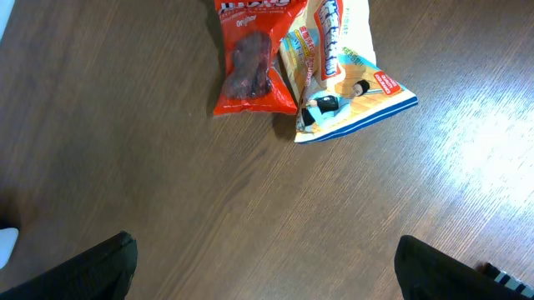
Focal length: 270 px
Panning which way, left or right, would be sensible if you want the packet located at 349,96 centred in the shot? right
Dragging the packet located at 349,96 to the right in the image: toward the centre or away from the centre? away from the centre
